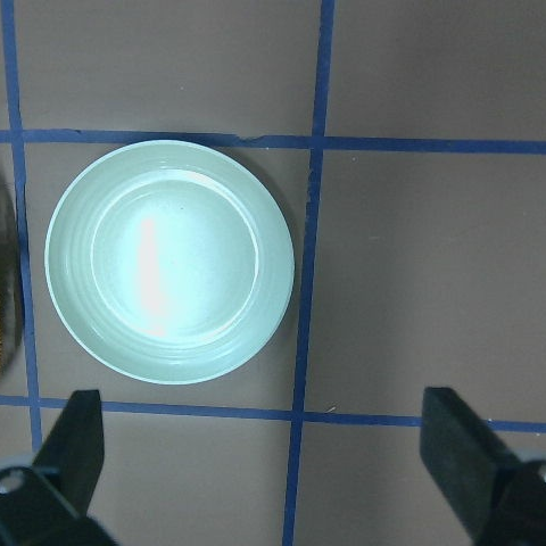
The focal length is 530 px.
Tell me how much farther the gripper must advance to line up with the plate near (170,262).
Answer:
Around 0.280 m to go.
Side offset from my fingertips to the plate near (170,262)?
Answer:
0.061 m left, roughly.
